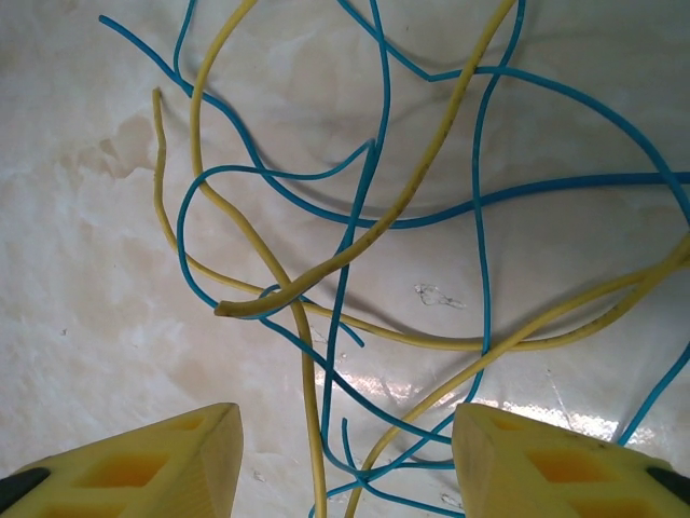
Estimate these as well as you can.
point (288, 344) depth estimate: 0.177m
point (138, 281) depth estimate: 0.215m
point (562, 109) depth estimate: 0.120m
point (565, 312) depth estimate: 0.127m
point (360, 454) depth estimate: 0.169m
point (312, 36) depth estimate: 0.151m
